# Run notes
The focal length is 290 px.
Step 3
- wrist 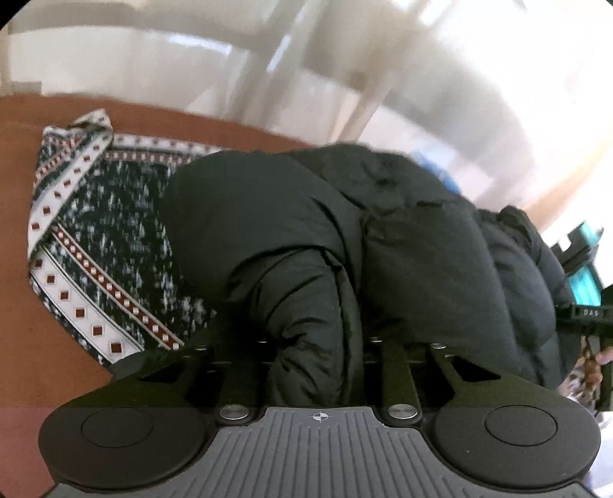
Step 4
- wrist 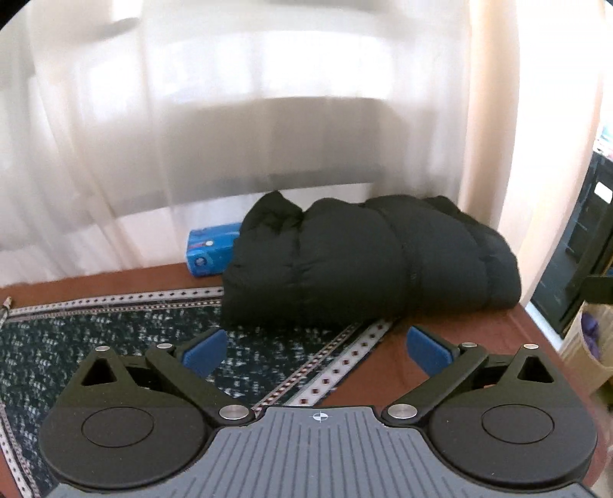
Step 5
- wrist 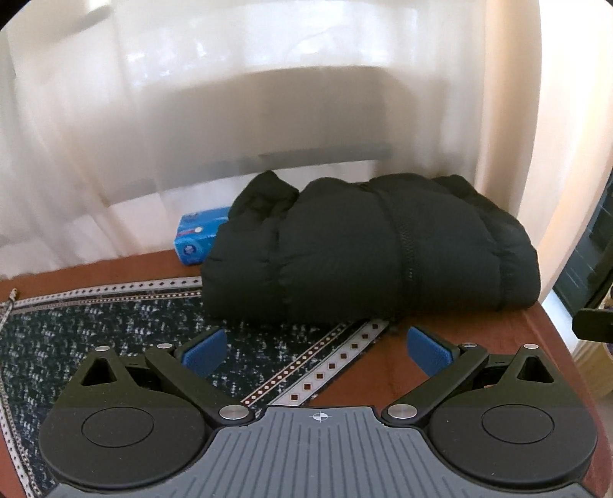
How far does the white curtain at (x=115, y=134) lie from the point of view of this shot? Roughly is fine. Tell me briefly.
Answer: 38 cm or so.
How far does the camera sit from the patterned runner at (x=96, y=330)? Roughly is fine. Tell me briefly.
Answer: The depth is 37 cm.
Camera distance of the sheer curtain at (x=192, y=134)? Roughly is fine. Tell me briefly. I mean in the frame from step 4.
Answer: The sheer curtain at (x=192, y=134) sits about 44 cm away.
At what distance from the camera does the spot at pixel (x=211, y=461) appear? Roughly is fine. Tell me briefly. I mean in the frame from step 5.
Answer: I'd say 4 cm.
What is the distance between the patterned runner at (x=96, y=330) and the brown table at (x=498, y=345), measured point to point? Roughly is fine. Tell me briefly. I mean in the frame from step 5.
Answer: About 64 cm, straight-line.
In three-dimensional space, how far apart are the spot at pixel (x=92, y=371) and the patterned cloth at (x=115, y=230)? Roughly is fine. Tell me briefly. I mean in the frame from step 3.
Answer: roughly 12 cm
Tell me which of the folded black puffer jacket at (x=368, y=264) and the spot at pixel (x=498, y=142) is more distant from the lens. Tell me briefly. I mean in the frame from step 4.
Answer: Looks like the spot at pixel (x=498, y=142).
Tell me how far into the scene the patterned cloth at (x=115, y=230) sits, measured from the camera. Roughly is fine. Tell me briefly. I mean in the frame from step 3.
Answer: It's roughly 20 cm from the lens.
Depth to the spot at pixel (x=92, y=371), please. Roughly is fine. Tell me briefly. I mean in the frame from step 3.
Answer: 14 cm or so.
